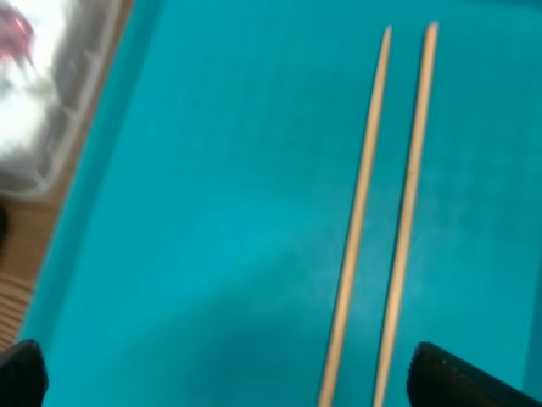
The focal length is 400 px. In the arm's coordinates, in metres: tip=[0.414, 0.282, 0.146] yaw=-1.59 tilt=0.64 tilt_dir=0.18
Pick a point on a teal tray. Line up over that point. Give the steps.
Teal tray: pixel (205, 244)
Going straight down, the gripper lands at: (262, 323)
Gap right in the image: about -0.036 m
Gap up in the image: about 0.049 m
Image right, in the arm's axes = (cos(yaw), sin(yaw)) = (cos(-1.59), sin(-1.59)) = (-0.019, -1.000)
Image up, in the arm's axes = (-sin(yaw), cos(yaw)) = (1.000, -0.019)
Move = gap right * image right + gap up * image up = -0.036 * (-0.019, -1.000) + 0.049 * (1.000, -0.019) = (0.050, 0.035) m
Target = tip + move = (0.414, 0.282) + (0.050, 0.035) = (0.464, 0.317) m
Length of the move = sqrt(0.050^2 + 0.035^2) = 0.061 m
Lined up already (within 0.02 m)? 0.061 >= 0.02, so no
